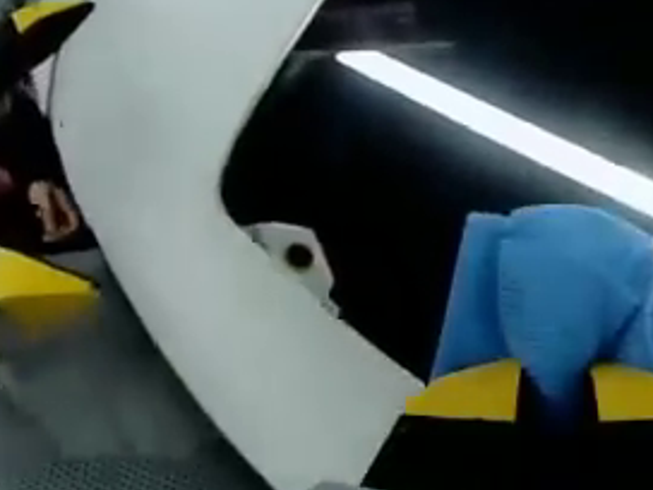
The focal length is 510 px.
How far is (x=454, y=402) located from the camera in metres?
0.094

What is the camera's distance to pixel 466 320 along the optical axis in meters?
0.120

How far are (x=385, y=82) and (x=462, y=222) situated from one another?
0.199 feet

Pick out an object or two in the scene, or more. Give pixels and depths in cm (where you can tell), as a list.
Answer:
- blue cleaning cloth [558, 291]: 9.9 cm
- dark rectangular mirror [622, 102]

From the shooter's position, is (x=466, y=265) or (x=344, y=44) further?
(x=344, y=44)

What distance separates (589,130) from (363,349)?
10.2 centimetres

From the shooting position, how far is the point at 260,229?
20.1cm

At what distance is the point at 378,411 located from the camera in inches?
6.51

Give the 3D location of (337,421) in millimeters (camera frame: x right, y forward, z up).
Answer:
(0, 175, -62)

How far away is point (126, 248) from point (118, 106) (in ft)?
0.319

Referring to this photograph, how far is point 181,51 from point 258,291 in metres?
0.154

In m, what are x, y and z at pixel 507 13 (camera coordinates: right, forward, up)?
(0.058, 0.149, 0.078)

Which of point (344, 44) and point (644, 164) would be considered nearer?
point (644, 164)

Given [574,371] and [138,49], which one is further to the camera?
[138,49]

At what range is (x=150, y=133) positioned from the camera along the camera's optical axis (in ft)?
0.905

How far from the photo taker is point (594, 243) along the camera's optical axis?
0.324ft

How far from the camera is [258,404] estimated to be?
0.198 metres

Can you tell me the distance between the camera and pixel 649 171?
116 mm
